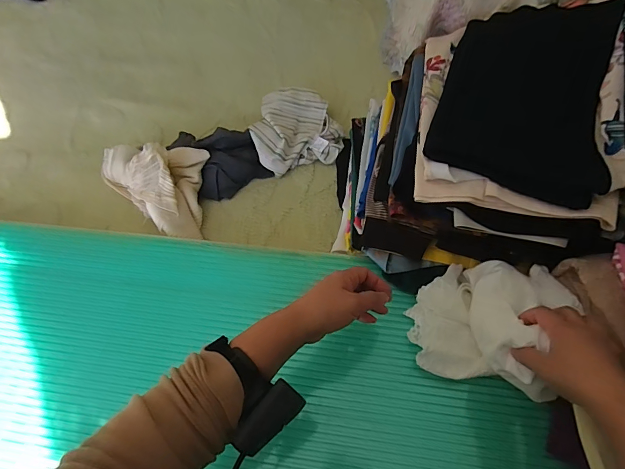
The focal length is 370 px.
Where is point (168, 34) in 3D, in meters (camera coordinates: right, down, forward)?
(-0.402, -0.561, 1.033)

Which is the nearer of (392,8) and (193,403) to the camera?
(193,403)

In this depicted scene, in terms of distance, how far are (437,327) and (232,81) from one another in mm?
766

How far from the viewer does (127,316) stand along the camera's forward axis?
58.2 centimetres

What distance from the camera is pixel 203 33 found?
1.021 metres

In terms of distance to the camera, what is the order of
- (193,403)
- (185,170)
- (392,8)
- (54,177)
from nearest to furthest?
(193,403), (185,170), (54,177), (392,8)

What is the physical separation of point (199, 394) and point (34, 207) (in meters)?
0.687

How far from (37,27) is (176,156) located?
0.749 meters

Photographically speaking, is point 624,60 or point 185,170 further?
point 185,170

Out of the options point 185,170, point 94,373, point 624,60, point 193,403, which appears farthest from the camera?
point 185,170

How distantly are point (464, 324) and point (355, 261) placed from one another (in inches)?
7.49

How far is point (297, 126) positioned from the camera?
0.773 meters

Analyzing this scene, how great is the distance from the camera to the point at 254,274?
61.2cm

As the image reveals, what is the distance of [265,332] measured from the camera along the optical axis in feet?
1.212

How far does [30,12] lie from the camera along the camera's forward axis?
107.7 centimetres

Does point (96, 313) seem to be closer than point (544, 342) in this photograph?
No

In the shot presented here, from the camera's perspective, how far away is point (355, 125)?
0.722 m

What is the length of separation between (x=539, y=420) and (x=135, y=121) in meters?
0.955

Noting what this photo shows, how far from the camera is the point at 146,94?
910 mm

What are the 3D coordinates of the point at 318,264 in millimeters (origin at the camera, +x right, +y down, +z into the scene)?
(10, 49, 608)

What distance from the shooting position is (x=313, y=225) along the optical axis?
688 millimetres

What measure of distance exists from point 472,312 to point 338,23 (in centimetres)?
87.1

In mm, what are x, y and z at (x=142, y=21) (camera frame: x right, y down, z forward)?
(-491, -618, 1071)
